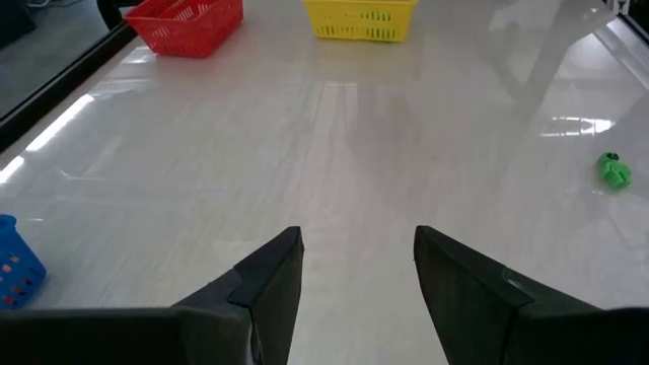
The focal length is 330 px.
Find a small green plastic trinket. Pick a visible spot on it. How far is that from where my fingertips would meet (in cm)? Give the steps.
Where the fingertips would meet: at (357, 243), depth ≈ 11.0 cm
Small green plastic trinket: at (614, 171), depth ≈ 26.2 cm
Forward = object depth − fingertip depth = 26.2 − 11.0 = 15.2 cm
Right of the fingertips ≈ 22.1 cm
Down from the fingertips ≈ -3.0 cm
Distance = √(forward² + right² + down²) = √(15.2² + 22.1² + (-3.0)²) = 27.0 cm
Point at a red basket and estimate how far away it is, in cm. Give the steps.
Position in the image: (184, 26)
Opposite edges: (134, 28), (234, 28)
Size in the image = 234 − 134 = 100 px
Physical size ≈ 13.6 cm
Distance from the camera = focal length × physical size ÷ size in the image = 330 × 13.6 ÷ 100 = 44.9 cm
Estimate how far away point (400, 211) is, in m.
0.261
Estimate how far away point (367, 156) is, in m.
0.305
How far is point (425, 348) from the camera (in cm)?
19.0
